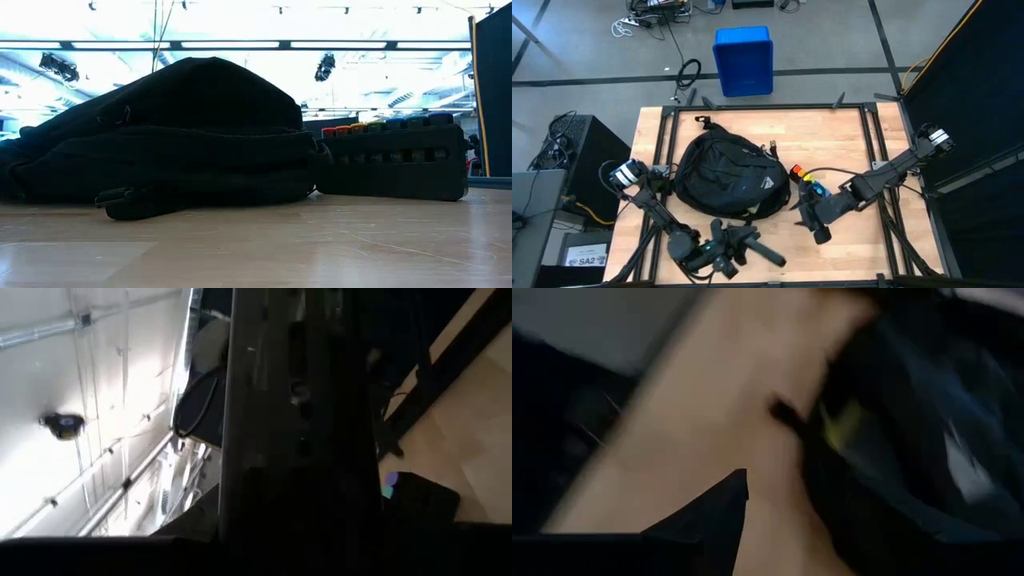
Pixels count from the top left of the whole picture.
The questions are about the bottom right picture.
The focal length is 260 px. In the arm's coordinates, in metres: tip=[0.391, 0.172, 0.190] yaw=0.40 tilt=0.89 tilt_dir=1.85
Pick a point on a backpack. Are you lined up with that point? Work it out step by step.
Backpack: at (912, 432)
Spot straight below the gripper: (753, 541)
Error right in the image ≈ 0.116 m
Error up in the image ≈ 0.069 m
Image right, in the arm's axes = (cos(yaw), sin(yaw)) = (cos(0.40), sin(0.40)) = (0.921, 0.389)
Image up, in the arm's axes = (-sin(yaw), cos(yaw)) = (-0.389, 0.921)
Move = error right × image right + error up × image up = 0.116 × (0.921, 0.389) + 0.069 × (-0.389, 0.921) = (0.080, 0.109) m
Target = tip + move = (0.391, 0.172) + (0.080, 0.109) = (0.471, 0.281) m
Length of the move = √(0.080² + 0.109²) = 0.135 m
Lined up (within 0.02 m)? 0.135 ≥ 0.02, so no
